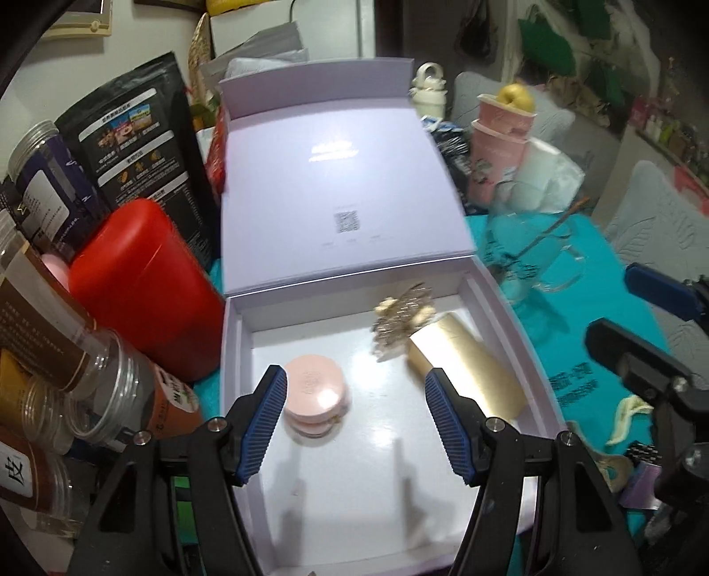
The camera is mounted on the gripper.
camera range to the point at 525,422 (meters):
0.169
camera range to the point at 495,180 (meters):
0.328
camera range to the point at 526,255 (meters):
0.197
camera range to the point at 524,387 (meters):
0.172
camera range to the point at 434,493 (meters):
0.158
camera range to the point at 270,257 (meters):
0.213
